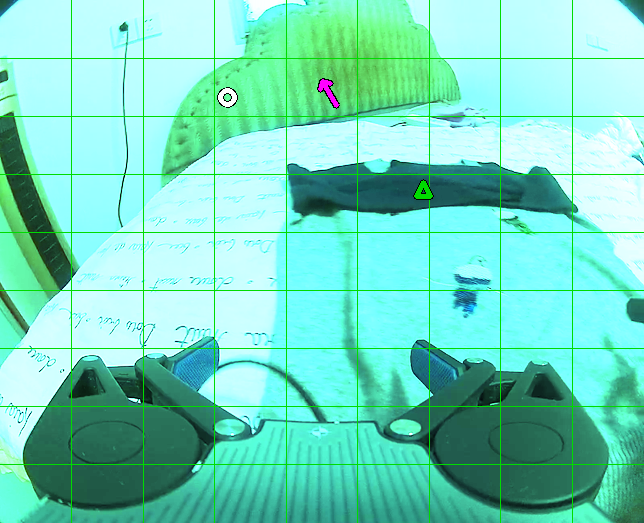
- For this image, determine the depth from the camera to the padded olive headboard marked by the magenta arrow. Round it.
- The photo places the padded olive headboard marked by the magenta arrow at a depth of 109 cm.
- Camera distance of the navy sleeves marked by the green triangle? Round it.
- Seen from the camera, the navy sleeves marked by the green triangle lies at a depth of 37 cm.
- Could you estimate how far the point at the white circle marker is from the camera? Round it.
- The depth of the point at the white circle marker is 88 cm.
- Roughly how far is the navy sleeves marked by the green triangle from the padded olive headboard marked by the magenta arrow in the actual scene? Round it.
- The navy sleeves marked by the green triangle and the padded olive headboard marked by the magenta arrow are 101 cm apart.
